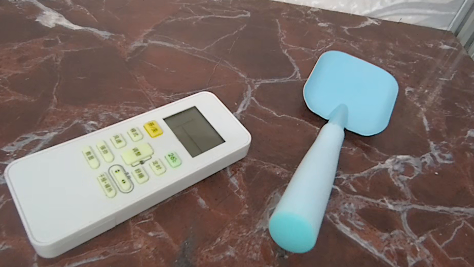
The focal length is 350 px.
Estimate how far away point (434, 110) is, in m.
0.314
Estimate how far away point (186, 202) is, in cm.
20.7
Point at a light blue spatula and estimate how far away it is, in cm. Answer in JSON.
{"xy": [350, 89], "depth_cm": 28.7}
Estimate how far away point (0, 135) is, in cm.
21.3
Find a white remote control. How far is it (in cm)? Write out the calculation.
Pixel: (96, 179)
Opposite edges: (19, 215), (234, 115)
Span in pixels = sqrt((234 - 19)^2 + (215 - 115)^2) = 237 px
Actual span ≈ 13.0 cm
Depth = focal length * actual span / span in pixels = 350 * 13.0 / 237 = 19.2 cm
